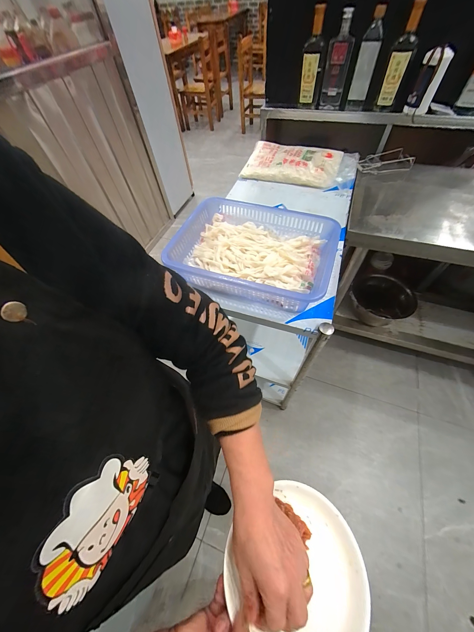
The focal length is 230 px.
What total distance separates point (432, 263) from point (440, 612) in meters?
1.399

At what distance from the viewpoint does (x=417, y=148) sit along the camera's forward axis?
0.911 meters

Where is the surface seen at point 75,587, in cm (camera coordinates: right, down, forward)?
(-10.7, 18.0, 15.3)

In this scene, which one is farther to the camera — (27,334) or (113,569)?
(113,569)

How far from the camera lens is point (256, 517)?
27.1cm

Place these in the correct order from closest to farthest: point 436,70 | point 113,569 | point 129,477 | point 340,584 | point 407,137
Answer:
point 129,477
point 113,569
point 340,584
point 436,70
point 407,137

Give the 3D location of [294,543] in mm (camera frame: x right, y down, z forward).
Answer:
(68, 271, 275)

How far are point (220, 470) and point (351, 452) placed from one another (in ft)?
1.977

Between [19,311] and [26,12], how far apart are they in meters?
2.274

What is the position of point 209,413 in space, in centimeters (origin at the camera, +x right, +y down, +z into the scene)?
(-3.5, 12.3, 29.2)

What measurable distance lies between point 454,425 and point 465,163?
1.147m

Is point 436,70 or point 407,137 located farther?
point 407,137

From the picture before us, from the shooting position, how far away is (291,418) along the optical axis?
1.141 metres

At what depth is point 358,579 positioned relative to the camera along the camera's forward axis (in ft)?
0.958

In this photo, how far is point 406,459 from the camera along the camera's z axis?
3.402 ft

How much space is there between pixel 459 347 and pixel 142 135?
223.6 cm

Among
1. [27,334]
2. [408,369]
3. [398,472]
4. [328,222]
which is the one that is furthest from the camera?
[408,369]

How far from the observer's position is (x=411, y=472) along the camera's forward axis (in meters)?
1.012

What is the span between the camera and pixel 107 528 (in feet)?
0.541

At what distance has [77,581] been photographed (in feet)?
0.503

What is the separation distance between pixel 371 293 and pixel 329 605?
48.66 inches

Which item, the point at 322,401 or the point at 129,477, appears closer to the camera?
the point at 129,477

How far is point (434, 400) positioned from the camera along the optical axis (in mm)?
1154
